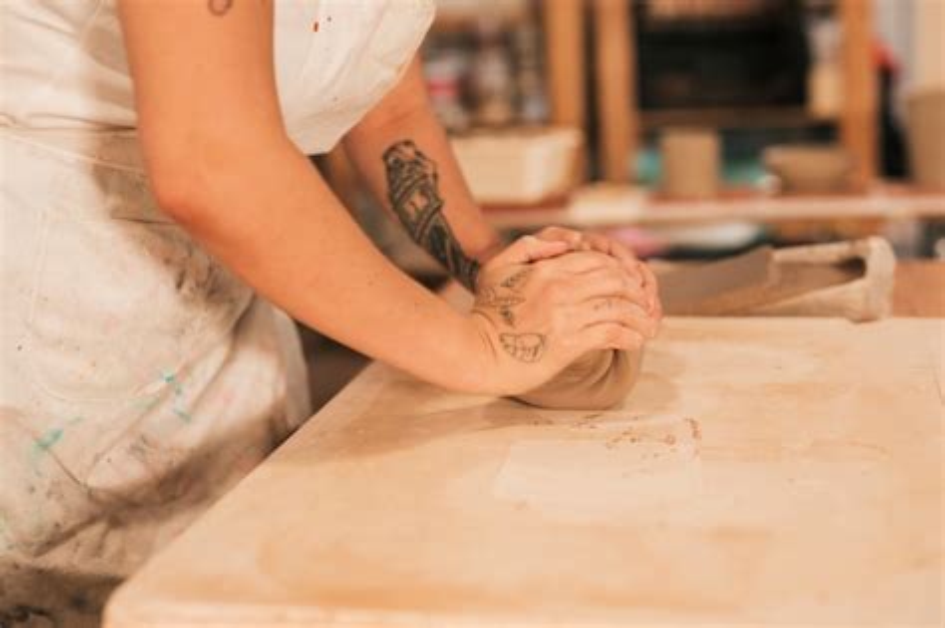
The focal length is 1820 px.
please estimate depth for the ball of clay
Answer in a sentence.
Looking through the camera, the ball of clay is about 1.35 m away.
